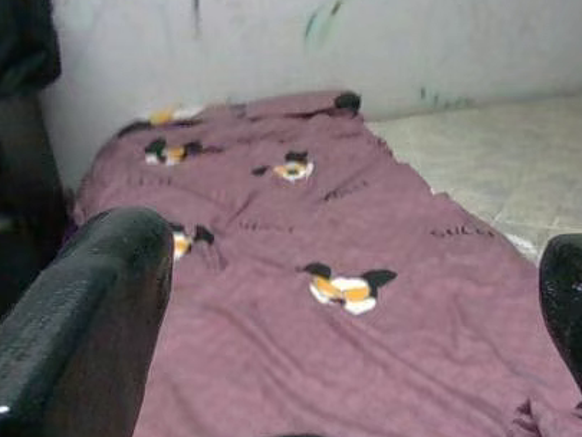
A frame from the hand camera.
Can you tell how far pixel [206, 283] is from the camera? The depth is 84.6 centimetres.
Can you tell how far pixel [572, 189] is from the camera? The depth is 108.4 centimetres.
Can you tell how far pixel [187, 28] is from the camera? The depth is 142.3 centimetres.
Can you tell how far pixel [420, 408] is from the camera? The depth is 58.5 centimetres.
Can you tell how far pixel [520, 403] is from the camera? The depth is 57.7 centimetres.
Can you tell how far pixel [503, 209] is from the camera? The depth is 102.8 centimetres.
